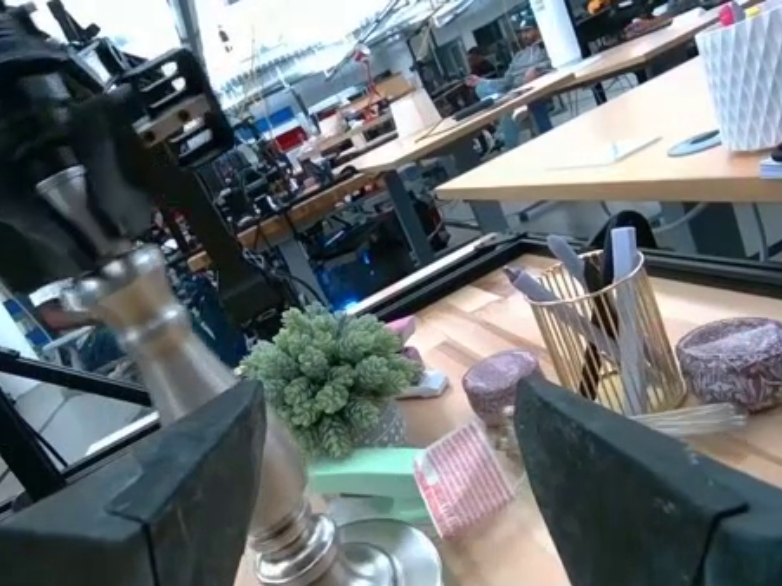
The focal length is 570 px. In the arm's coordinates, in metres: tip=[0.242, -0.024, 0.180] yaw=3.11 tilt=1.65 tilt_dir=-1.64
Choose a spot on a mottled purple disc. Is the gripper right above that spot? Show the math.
Mottled purple disc: at (739, 361)
Where the gripper would land: below the picture
Offset right in the picture ≈ 0.168 m
Offset up in the picture ≈ 0.201 m
Picture right, in the arm's axes = (cos(yaw), sin(yaw)) = (cos(3.11), sin(3.11)) = (-1.000, 0.032)
Picture up, in the arm's axes = (-sin(yaw), cos(yaw)) = (-0.032, -1.000)
Move = offset right * picture right + offset up * picture up = 0.168 * (-1.000, 0.032) + 0.201 * (-0.032, -1.000) = (-0.174, -0.196) m
New position = tip + move = (0.242, -0.024) + (-0.174, -0.196) = (0.068, -0.220) m
Length of the move = sqrt((-0.174)^2 + (-0.196)^2) = 0.262 m
Lined up (within 0.02 m)? 0.262 >= 0.02, so no
